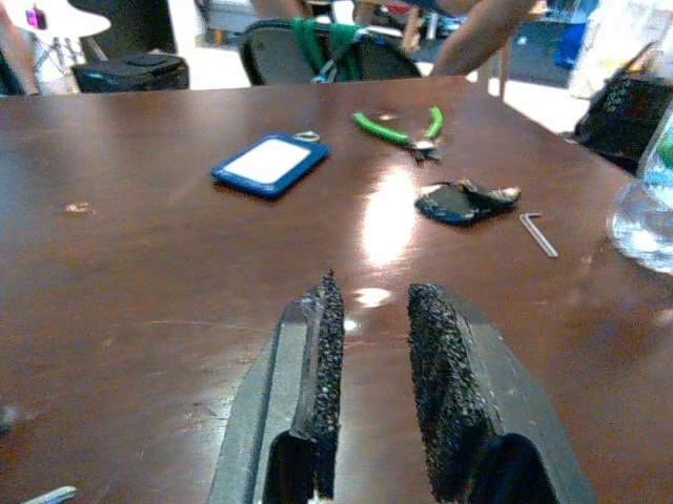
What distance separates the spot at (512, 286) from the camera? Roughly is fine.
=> 24 centimeters
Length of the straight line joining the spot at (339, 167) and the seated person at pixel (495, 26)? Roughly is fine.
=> 65 centimeters
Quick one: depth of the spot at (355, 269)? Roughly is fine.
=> 25 centimeters
